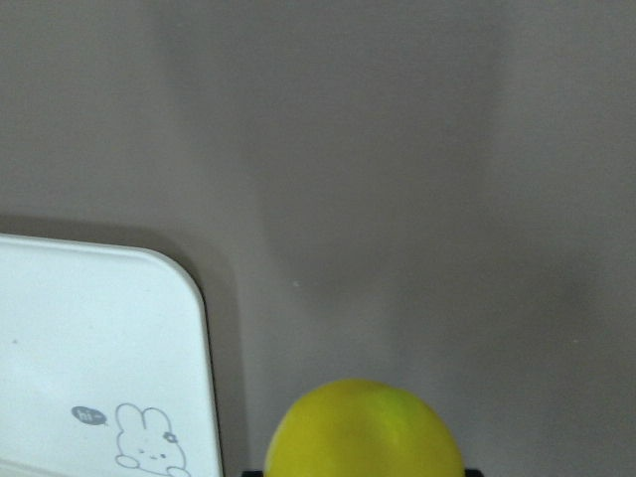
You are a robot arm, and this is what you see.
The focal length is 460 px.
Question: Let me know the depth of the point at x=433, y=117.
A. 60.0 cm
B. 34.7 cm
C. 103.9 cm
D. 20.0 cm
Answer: D

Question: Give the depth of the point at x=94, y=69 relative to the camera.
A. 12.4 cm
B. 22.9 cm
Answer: B

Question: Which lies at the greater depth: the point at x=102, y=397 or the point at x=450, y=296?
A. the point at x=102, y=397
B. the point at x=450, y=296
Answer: A

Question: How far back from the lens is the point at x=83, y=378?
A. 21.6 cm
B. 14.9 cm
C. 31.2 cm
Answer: C

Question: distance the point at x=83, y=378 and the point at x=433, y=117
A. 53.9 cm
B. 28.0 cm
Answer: B

